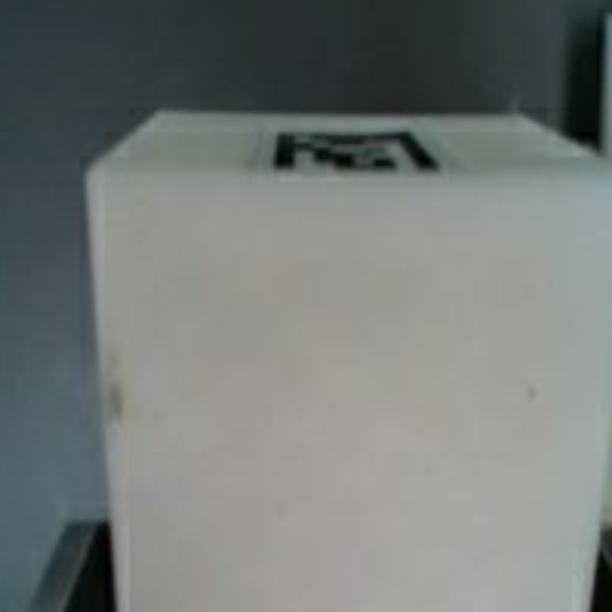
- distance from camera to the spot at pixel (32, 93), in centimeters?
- 20.5cm
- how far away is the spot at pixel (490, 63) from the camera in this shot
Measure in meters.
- 0.216m
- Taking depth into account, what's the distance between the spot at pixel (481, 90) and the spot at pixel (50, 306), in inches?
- 7.9in
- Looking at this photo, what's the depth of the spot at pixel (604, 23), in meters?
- 0.217m
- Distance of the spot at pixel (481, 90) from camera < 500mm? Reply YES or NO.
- YES
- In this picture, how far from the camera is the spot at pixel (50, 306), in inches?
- 8.7in
